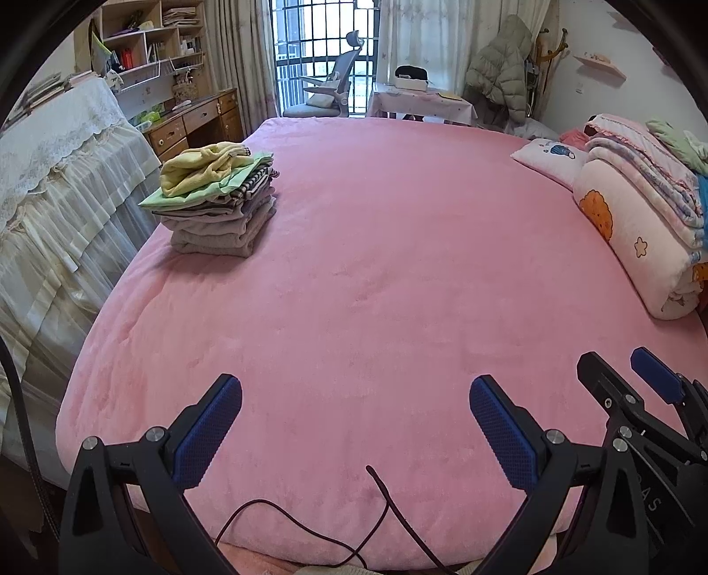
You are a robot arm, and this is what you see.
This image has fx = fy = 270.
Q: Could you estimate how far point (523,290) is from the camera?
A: 54.3 cm.
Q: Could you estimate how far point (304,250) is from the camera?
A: 59.5 cm.
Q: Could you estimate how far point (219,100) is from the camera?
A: 148.1 cm.
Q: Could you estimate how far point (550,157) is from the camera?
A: 90.1 cm.
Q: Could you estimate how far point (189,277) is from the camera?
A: 53.8 cm.
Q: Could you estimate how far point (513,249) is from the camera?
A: 62.8 cm.
